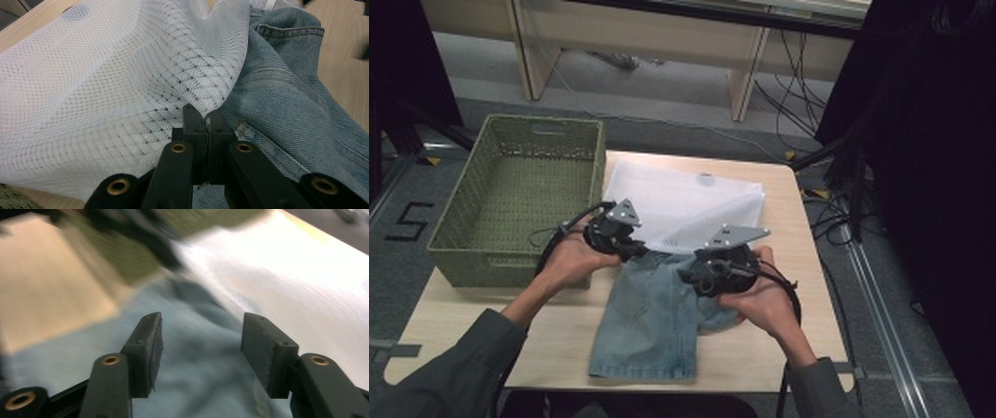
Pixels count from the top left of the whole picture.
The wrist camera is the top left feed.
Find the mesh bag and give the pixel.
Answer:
(108, 87)

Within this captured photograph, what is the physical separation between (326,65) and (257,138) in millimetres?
195

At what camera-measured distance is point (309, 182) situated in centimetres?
6.0

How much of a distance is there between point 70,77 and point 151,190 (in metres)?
0.265

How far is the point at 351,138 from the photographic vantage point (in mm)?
205

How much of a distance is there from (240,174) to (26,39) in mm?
373

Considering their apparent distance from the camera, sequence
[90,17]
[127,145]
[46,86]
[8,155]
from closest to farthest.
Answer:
[127,145], [8,155], [46,86], [90,17]

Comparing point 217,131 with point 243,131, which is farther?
point 243,131

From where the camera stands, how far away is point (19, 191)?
19.7 cm

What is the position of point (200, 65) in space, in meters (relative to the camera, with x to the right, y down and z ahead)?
(0.012, -0.026, 0.130)

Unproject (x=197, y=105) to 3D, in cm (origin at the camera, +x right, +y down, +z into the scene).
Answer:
(0.9, 0.1, 11.7)

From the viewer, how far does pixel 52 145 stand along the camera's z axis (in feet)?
0.609

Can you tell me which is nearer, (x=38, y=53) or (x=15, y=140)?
(x=15, y=140)

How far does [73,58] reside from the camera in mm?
283

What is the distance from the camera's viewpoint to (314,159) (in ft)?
0.461

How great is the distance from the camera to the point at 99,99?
234 millimetres

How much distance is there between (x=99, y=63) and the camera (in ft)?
0.881

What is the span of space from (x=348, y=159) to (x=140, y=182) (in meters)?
0.234

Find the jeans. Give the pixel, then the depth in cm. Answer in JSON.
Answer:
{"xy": [279, 100], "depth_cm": 16.6}
